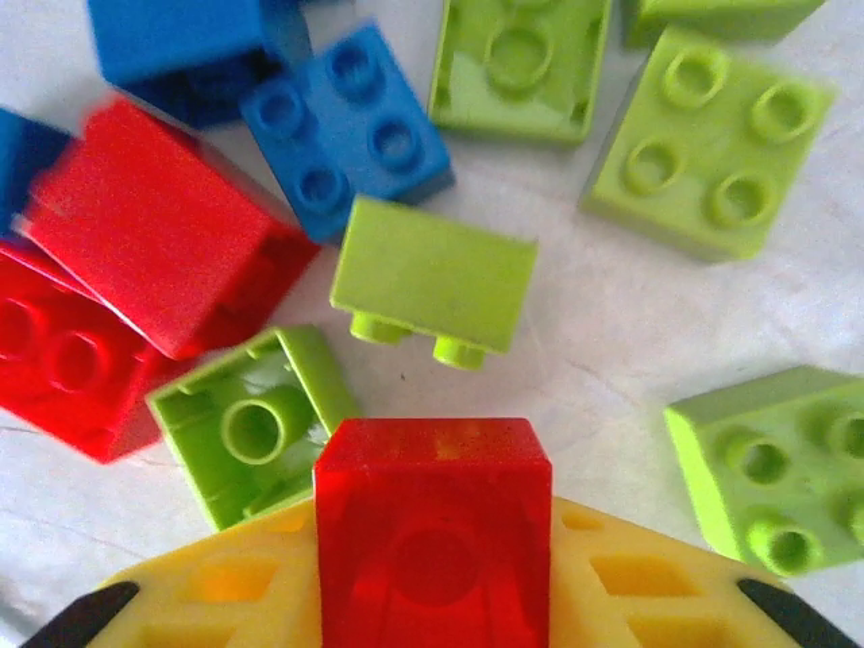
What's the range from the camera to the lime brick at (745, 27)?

It's about 0.101 metres away.

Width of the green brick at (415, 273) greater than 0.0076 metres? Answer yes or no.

yes

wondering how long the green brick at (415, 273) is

Probably 0.031 metres.

